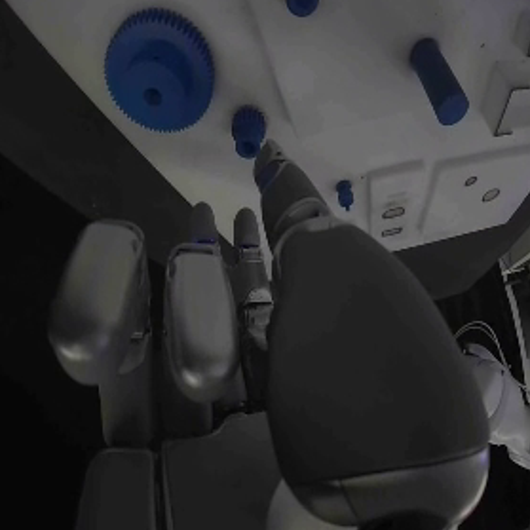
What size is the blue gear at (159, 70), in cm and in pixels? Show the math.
Actual span ≈ 5.8 cm
Endpoints: (159, 8), (159, 132)
Span in the image = 132 - 8 = 124 px
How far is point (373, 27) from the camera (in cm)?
10.2
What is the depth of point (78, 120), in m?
0.133
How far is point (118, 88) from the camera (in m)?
0.110
